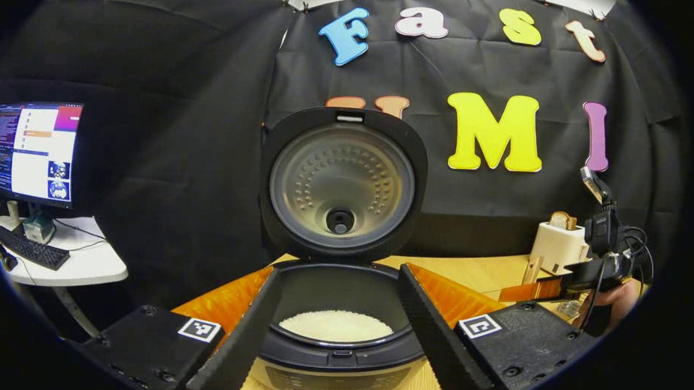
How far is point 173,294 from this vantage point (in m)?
0.658

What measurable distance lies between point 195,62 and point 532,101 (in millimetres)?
1211

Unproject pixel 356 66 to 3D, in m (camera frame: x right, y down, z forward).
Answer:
(0.041, -0.593, 0.836)

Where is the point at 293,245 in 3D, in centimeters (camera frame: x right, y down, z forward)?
(-7.5, 8.3, 32.7)

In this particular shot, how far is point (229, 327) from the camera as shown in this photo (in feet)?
0.252

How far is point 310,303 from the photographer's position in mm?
317

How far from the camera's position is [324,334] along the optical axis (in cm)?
25.9

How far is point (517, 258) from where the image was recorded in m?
0.646

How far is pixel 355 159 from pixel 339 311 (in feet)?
0.838

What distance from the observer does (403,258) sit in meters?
0.763

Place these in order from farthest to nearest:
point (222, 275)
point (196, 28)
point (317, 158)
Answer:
point (222, 275) > point (196, 28) > point (317, 158)

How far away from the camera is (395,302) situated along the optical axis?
0.284 meters

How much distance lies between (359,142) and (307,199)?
0.111m

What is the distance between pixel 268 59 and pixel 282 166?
93.4 cm

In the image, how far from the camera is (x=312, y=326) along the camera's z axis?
279mm

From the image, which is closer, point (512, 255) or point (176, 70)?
point (176, 70)

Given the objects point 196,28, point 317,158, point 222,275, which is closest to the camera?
point 317,158

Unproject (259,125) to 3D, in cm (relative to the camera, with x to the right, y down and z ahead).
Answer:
(-36.9, -32.5, 91.6)

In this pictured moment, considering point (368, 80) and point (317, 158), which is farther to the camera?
point (368, 80)

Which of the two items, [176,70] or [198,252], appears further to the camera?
[198,252]

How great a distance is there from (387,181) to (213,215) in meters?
0.750

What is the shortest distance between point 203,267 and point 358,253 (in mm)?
755

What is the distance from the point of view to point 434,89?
2.347ft
